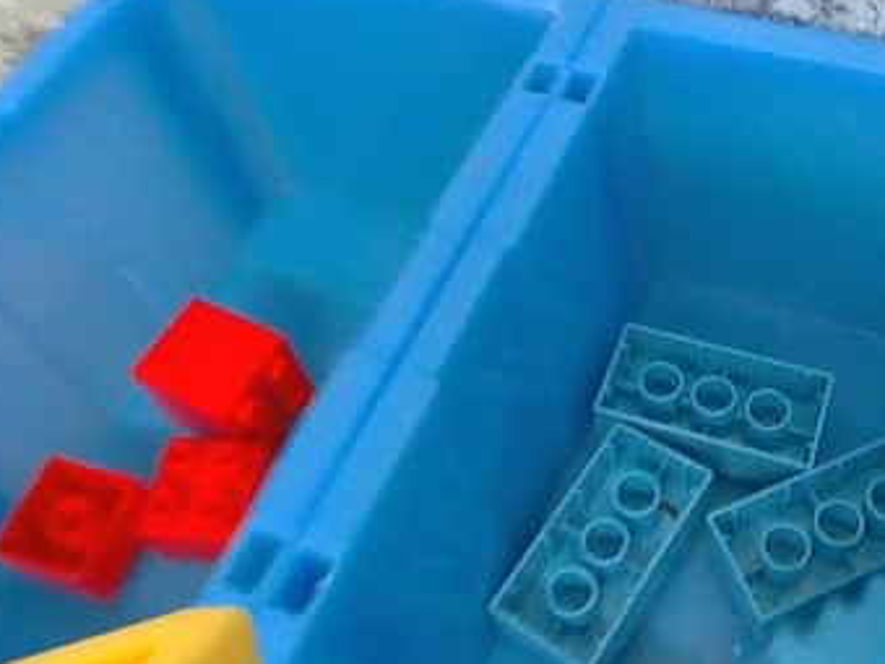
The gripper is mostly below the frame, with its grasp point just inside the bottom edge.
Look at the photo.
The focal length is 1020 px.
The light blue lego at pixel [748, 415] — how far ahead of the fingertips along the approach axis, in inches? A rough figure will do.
7 inches
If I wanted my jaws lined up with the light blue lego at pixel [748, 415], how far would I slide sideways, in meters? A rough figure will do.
right: 0.05 meters
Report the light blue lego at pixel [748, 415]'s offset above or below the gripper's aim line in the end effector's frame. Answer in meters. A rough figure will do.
down: 0.09 meters
